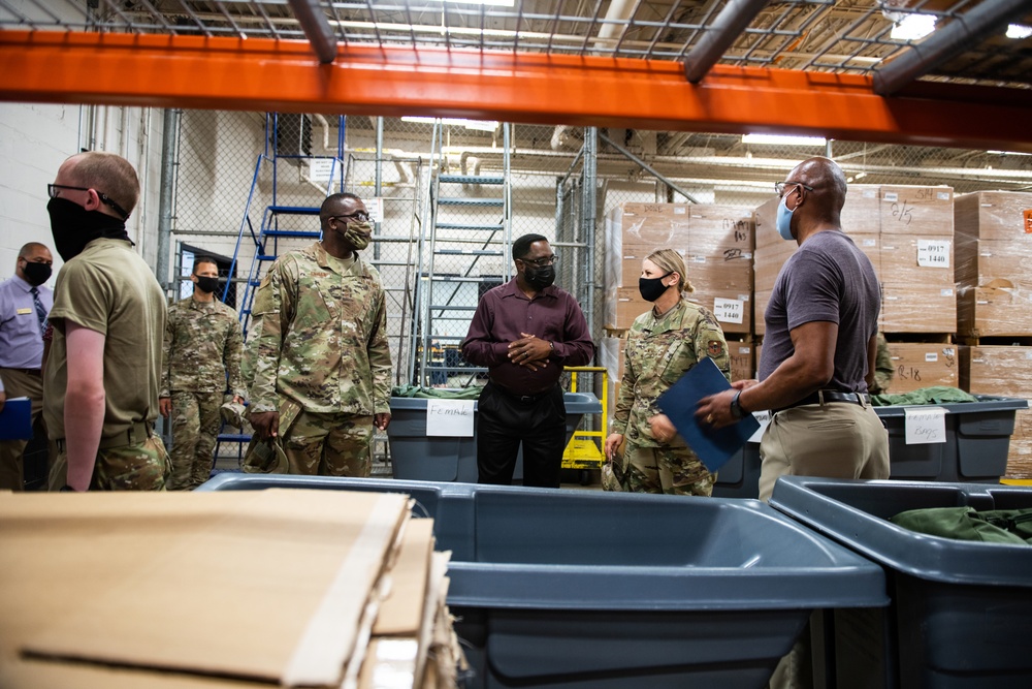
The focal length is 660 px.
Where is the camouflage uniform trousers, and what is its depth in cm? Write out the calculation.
Location: (121, 467)
Endpoints: (51, 472), (170, 463)
Size in the image = √((170 − 51)² + (472 − 463)²) = 119 px
Actual size ≈ 32.4 cm
Depth = focal length × actual size / size in the image = 660 × 32.4 / 119 = 179.7 cm
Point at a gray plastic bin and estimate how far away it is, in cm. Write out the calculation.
Location: (455, 450)
Endpoints: (391, 452), (600, 411)
Size in the image = √((600 − 391)² + (452 − 411)²) = 213 px
Actual size ≈ 108.2 cm
Depth = focal length × actual size / size in the image = 660 × 108.2 / 213 = 335.3 cm
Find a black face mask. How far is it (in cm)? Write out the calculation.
Location: (81, 227)
Endpoints: (51, 223), (128, 235)
Size in the image = √((128 − 51)² + (235 − 223)²) = 78 px
Actual size ≈ 21.2 cm
Depth = focal length × actual size / size in the image = 660 × 21.2 / 78 = 179.4 cm
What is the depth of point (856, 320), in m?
1.882
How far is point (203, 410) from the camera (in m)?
4.406
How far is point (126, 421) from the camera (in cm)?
176.2
